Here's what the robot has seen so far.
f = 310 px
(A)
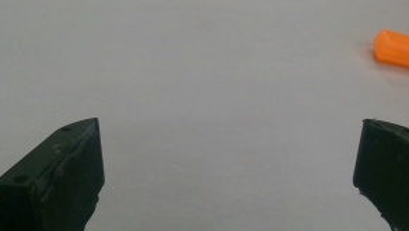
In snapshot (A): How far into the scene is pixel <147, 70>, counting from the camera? Roughly 20.9 cm from the viewpoint.
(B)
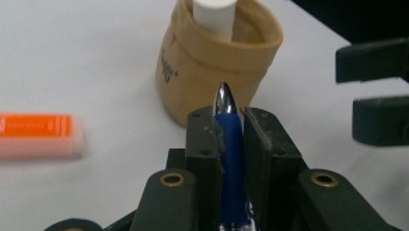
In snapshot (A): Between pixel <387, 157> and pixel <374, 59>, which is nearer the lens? Should be pixel <387, 157>.
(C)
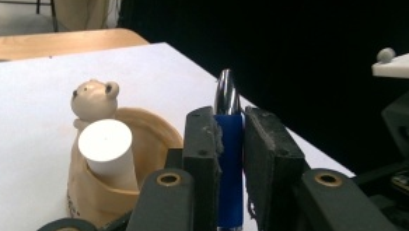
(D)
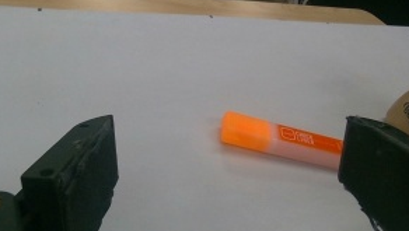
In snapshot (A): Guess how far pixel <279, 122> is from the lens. The camera is 19.0 cm from pixel <279, 122>.
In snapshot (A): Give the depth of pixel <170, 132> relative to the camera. 17.4 cm.
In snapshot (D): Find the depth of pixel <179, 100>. 26.9 cm.
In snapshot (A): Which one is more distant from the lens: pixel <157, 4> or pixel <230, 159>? Pixel <157, 4> is the more distant one.
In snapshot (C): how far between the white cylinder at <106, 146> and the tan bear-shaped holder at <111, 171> Just about 1.4 cm.
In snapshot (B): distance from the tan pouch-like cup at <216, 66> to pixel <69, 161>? That's roughly 10.5 cm.
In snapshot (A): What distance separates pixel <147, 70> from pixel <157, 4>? Looks like 9.2 cm.
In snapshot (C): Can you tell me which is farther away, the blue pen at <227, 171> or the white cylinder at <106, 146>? The white cylinder, by depth.
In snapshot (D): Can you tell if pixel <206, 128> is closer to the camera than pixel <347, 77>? yes
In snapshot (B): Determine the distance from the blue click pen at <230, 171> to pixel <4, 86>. About 19.1 cm apart.
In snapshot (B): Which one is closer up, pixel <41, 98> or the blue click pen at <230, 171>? The blue click pen at <230, 171>.
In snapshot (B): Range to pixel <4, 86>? Close to 20.6 cm.
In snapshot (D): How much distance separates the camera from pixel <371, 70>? 40.2 cm, roughly.
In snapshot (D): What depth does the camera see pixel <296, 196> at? 22.1 cm, roughly.
